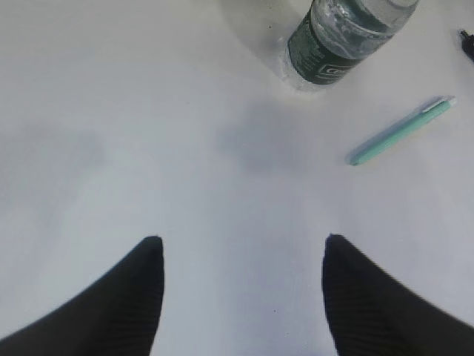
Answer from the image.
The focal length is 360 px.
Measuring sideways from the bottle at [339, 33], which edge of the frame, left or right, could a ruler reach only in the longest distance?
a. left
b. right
a. left
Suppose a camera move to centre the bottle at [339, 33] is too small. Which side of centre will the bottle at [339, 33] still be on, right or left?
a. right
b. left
a. right
